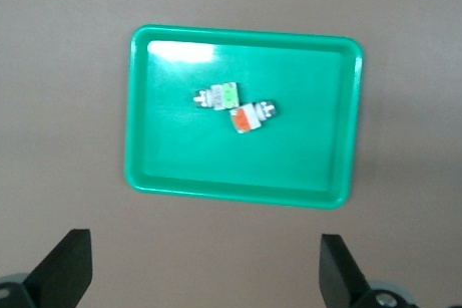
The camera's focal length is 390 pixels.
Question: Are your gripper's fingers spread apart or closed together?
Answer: Spread apart.

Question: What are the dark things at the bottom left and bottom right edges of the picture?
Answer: They are the black fingers of your gripper.

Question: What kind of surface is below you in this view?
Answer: A plain, greyish-brown flat surface.

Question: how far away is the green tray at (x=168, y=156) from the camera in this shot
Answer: 60.7 cm

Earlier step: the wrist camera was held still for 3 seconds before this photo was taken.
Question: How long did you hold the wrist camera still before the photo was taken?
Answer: You held it still for 3 seconds.

